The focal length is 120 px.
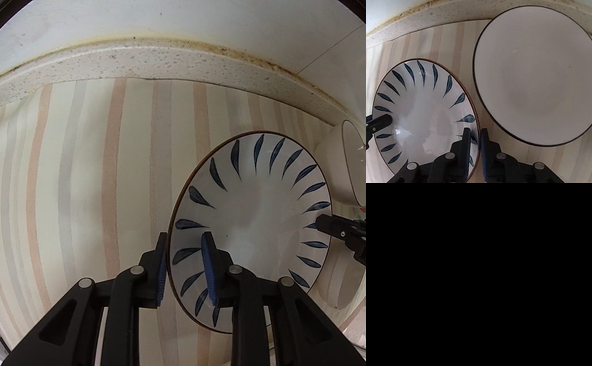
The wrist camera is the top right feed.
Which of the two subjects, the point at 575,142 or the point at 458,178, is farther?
the point at 575,142

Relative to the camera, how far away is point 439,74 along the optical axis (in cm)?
13.5

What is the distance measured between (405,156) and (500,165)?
16.5 cm

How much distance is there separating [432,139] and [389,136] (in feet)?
0.298

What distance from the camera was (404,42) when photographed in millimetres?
178

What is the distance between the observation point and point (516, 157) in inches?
4.90

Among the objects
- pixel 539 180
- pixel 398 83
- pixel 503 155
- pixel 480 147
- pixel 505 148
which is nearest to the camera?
pixel 539 180

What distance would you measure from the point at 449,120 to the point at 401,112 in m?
0.084

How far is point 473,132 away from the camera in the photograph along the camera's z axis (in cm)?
11.6

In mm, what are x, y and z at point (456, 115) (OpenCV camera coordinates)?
(-26, 27, 136)

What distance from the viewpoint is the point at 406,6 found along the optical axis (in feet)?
0.387

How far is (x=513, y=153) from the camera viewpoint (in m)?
0.126

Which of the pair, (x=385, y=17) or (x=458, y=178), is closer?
(x=458, y=178)

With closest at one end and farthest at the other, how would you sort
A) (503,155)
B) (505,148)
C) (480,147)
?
(503,155) < (480,147) < (505,148)

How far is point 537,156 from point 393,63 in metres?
0.262

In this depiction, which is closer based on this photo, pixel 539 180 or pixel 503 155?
pixel 539 180

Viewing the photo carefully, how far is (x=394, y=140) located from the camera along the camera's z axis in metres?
0.158

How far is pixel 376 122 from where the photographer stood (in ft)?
0.433

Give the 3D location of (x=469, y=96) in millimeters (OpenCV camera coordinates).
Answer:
(-10, 5, 122)

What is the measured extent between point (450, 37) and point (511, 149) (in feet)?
0.535

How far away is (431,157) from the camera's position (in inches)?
5.56

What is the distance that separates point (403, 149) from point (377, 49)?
0.732ft

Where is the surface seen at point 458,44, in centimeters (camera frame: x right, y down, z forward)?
(-2.6, -6.2, 15.3)
